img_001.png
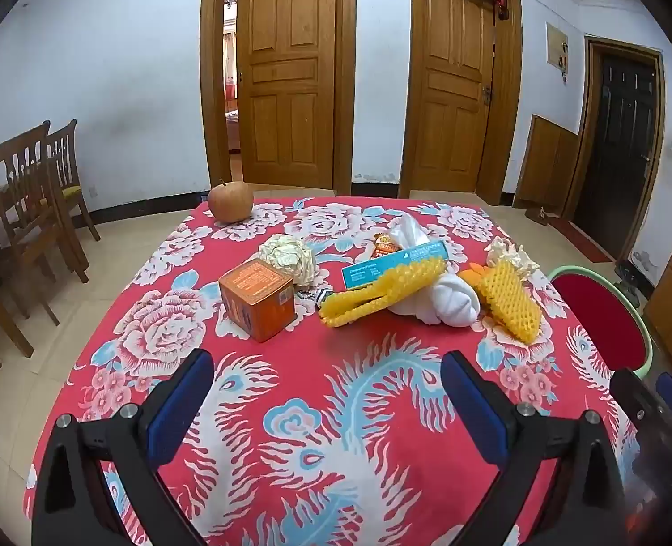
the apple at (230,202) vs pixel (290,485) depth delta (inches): 9.5
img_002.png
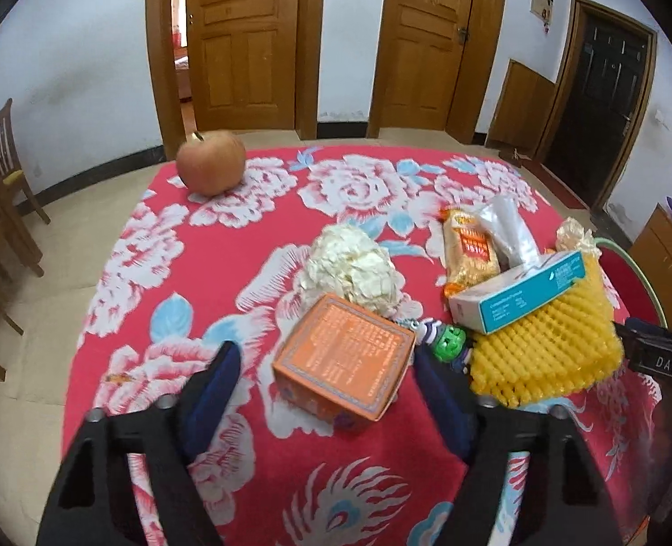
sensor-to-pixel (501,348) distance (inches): 4.6
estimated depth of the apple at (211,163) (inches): 8.5
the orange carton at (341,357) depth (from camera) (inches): 4.2
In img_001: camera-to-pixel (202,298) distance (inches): 10.2
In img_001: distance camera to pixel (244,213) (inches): 15.4
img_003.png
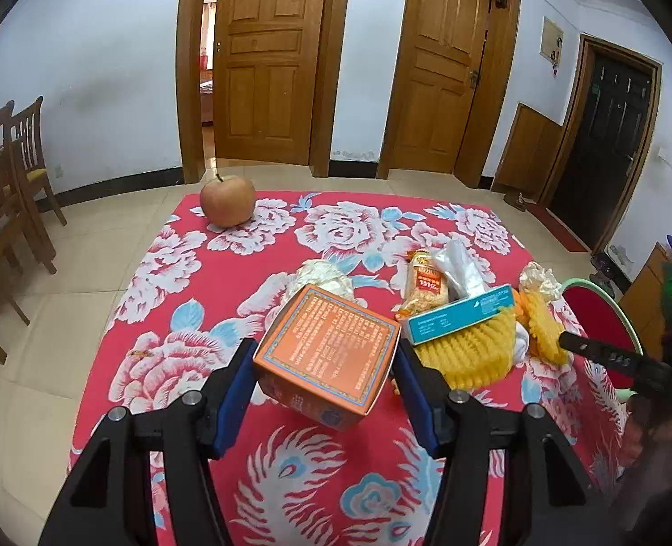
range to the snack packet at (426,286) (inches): 9.9
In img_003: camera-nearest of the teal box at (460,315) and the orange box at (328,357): orange box
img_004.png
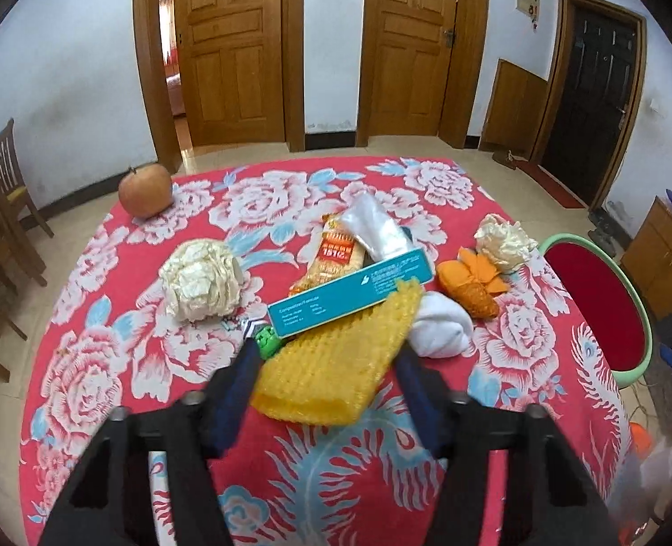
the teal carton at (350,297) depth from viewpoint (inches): 5.5
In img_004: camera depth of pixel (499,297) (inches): 8.4
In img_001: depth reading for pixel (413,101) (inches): 60.6
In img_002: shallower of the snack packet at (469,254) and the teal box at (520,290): teal box
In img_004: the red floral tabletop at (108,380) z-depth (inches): 5.6
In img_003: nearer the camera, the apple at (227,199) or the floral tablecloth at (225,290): floral tablecloth
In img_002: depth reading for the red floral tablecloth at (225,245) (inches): 8.1
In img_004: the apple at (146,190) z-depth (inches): 9.8
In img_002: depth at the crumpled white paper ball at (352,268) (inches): 5.5
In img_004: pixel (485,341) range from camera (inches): 7.2
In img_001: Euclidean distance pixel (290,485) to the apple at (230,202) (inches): 14.0
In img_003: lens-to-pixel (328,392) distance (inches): 3.6
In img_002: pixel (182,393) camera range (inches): 2.8
